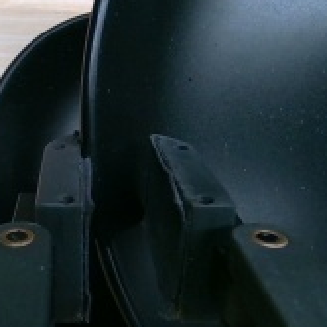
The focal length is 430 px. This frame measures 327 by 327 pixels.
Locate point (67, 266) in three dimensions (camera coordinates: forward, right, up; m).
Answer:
(0.077, -0.018, -0.019)

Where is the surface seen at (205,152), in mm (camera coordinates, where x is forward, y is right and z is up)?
(142, 13, 4)

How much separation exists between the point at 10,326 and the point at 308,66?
0.140 meters

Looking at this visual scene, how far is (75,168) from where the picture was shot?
88 millimetres

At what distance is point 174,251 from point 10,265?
0.033 m

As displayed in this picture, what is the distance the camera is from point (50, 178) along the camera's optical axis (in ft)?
0.272

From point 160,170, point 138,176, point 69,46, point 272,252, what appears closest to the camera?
point 272,252

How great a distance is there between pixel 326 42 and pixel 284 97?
2.5 cm

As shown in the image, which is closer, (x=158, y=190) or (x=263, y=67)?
(x=158, y=190)

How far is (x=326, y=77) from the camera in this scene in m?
0.164

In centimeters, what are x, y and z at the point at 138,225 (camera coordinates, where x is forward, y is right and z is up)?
(11.0, -0.7, -1.6)

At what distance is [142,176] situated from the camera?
0.385 feet

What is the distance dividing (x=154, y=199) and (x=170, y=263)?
0.016 m

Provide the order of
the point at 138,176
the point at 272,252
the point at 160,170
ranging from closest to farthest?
the point at 272,252 < the point at 160,170 < the point at 138,176

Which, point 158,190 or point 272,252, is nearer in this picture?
point 272,252

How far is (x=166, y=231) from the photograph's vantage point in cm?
8.8

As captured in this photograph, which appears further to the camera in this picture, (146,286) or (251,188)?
(251,188)

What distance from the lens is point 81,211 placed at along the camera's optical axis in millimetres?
77

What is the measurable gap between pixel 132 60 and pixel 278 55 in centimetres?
6.1

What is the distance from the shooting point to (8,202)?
0.467ft

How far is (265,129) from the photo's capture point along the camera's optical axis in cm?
15.5

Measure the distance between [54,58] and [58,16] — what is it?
0.080 metres

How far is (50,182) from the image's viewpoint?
0.082m
